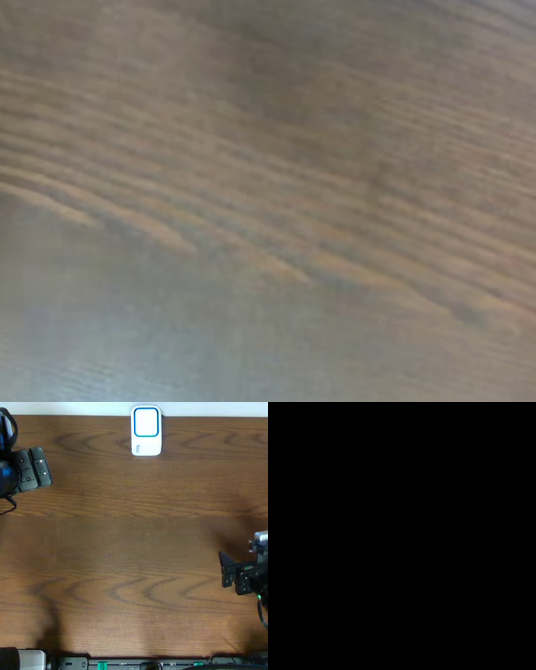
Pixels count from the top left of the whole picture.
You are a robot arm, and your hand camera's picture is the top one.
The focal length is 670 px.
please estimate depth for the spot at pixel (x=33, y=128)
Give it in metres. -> Its depth is about 0.412 meters.
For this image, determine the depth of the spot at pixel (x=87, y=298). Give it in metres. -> The spot at pixel (x=87, y=298) sits about 0.399 meters away.
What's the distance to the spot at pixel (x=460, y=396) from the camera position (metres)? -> 0.409 meters.
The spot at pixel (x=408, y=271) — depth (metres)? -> Roughly 0.418 meters.
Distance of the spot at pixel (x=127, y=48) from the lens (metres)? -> I'd say 0.426 meters.
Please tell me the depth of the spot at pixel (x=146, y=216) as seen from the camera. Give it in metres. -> Roughly 0.409 meters.
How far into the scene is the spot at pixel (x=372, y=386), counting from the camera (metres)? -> Depth: 0.405 meters.
